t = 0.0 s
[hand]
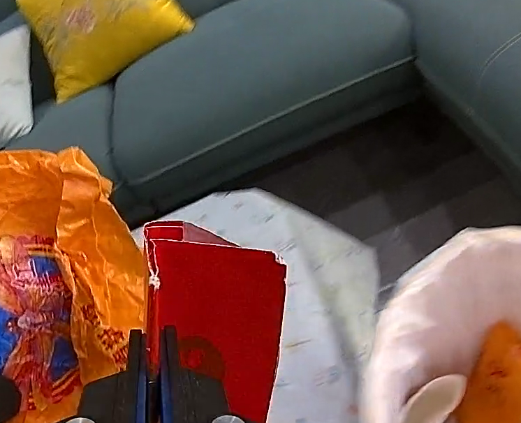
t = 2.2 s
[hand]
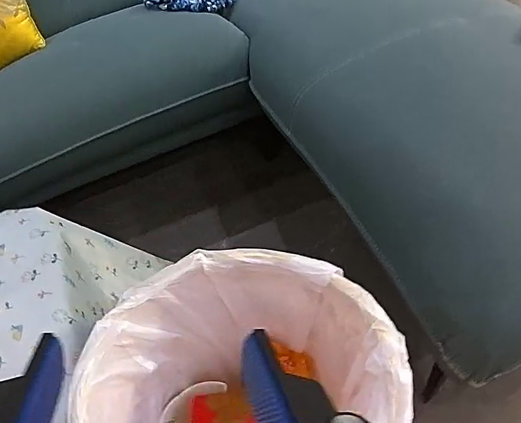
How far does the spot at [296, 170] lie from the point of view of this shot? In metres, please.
1.129
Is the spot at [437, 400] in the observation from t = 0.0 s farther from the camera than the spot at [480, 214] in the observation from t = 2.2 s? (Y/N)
N
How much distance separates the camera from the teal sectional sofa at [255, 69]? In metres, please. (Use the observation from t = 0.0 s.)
0.834
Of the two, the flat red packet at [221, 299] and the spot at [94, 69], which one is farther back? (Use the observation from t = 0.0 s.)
spot at [94, 69]
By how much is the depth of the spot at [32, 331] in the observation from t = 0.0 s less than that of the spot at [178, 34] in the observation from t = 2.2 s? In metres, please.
0.742
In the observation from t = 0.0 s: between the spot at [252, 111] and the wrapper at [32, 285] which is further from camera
spot at [252, 111]
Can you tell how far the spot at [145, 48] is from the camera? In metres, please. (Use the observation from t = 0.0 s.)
1.044
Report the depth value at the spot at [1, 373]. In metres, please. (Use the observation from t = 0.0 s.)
0.134
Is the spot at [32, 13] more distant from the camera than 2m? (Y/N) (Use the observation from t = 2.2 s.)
N
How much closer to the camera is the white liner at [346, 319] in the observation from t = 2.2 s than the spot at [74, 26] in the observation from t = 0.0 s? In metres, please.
0.670
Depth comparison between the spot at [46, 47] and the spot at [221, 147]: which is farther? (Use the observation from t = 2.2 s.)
spot at [221, 147]
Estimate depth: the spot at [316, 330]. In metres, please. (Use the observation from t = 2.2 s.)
0.394
